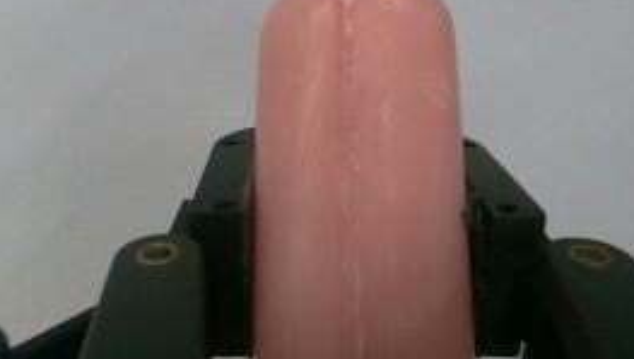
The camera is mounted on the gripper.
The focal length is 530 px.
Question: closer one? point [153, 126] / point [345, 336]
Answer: point [345, 336]

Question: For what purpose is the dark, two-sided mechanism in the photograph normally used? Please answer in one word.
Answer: Gripping

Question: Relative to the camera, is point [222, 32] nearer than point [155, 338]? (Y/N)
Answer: N

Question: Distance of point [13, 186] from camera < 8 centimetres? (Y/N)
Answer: N

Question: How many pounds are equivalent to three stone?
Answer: 42 pounds

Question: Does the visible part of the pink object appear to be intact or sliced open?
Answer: The visible part of the pink object appears to be intact.

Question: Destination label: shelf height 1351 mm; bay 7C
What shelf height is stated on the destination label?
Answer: 1351 mm

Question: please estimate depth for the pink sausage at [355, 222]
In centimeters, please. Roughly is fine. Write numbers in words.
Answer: eight centimetres

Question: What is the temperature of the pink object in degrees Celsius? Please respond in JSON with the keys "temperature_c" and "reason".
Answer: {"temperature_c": null, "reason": "The temperature cannot be determined from a photograph."}

